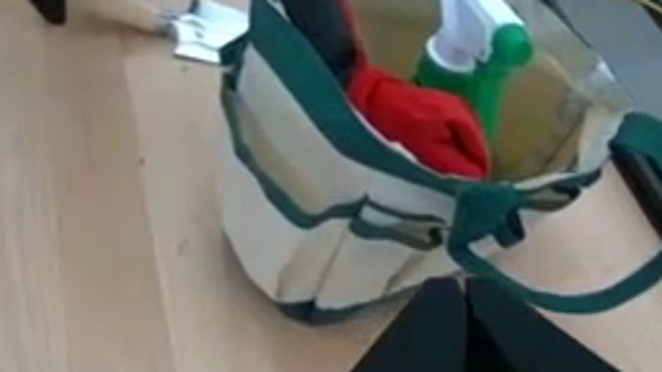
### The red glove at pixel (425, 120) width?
Approximately 1.0 inches.

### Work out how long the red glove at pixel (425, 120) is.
Approximately 2.8 inches.

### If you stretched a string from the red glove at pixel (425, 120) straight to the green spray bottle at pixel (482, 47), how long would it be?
Approximately 2.1 inches.

